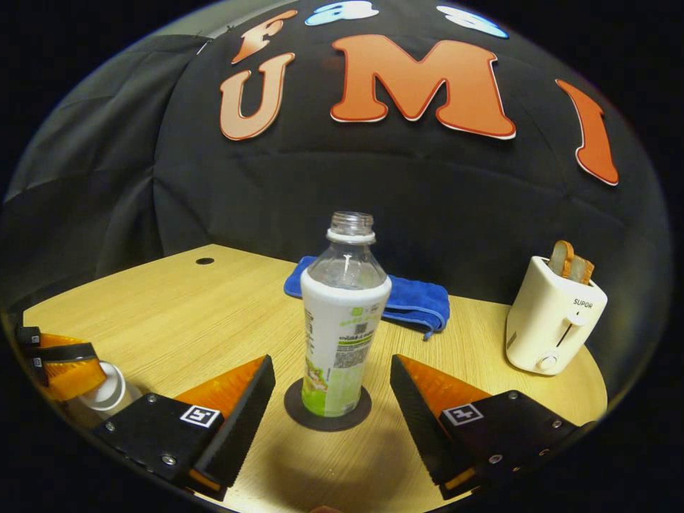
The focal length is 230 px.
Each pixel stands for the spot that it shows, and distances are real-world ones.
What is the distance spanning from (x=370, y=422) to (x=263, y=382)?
0.440 ft

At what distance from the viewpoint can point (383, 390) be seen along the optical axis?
0.681ft

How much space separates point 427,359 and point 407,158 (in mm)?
360

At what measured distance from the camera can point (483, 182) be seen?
1.036 feet

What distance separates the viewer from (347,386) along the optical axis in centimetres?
14.4

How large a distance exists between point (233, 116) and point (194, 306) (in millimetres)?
529

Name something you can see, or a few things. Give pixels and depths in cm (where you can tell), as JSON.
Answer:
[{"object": "blue towel", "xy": [420, 299], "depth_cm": 33.9}, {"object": "cream toaster", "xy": [552, 320]}, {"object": "water bottle", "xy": [342, 320]}, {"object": "dark round coaster", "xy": [330, 425], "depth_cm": 15.4}, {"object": "white teacup", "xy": [103, 395]}]

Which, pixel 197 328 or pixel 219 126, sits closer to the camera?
pixel 197 328

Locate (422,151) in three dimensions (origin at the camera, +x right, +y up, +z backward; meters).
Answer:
(0.140, 0.206, -0.339)

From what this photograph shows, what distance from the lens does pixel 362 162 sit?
391 millimetres

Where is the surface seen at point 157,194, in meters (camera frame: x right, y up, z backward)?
(-0.652, 0.262, -0.588)

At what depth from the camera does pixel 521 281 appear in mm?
350

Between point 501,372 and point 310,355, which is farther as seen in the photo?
point 501,372

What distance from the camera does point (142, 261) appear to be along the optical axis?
65.3 cm

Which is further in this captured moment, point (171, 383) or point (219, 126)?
point (219, 126)

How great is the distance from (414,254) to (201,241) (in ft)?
2.040

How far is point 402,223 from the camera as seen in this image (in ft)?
1.341

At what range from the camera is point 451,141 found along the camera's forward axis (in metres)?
0.309
